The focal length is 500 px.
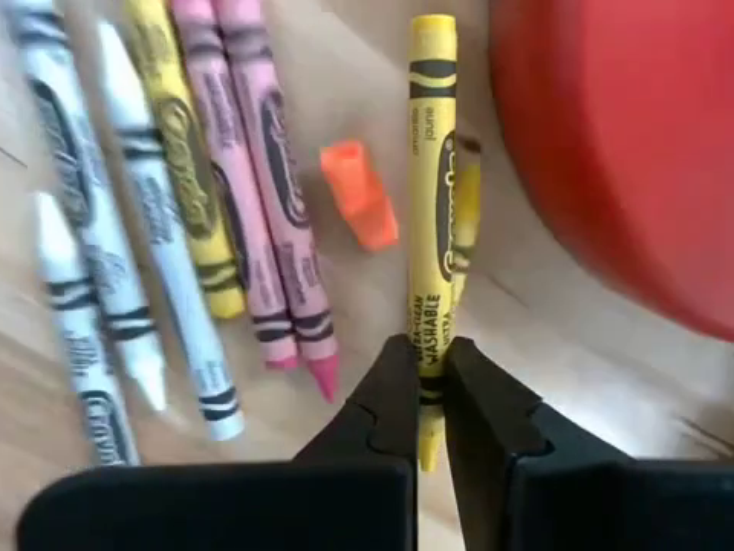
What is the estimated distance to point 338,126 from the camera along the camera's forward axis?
0.358 feet

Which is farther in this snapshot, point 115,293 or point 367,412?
point 115,293

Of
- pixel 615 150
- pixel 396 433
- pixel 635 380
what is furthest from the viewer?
pixel 635 380

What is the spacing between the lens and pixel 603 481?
0.04m

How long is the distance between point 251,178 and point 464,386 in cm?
6.2

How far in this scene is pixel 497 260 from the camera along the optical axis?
0.396 ft

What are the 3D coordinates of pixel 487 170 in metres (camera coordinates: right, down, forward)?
(0.028, -0.024, 0.114)

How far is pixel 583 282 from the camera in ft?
0.41

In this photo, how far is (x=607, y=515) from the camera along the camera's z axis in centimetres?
3.8

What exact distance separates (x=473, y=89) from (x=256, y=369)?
0.276ft

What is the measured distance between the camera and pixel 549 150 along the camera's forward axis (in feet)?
0.32

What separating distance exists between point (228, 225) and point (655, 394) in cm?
12.1

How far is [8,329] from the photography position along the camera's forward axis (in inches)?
4.66

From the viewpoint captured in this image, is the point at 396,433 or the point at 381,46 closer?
the point at 396,433

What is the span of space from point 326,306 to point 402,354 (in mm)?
28

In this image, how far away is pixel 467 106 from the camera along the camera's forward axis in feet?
0.36

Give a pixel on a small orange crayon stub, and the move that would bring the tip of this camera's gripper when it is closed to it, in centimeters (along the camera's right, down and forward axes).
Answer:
(358, 193), offset (-1.8, -3.6, -0.2)

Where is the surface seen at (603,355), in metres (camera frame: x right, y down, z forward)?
(0.064, 0.022, 0.130)
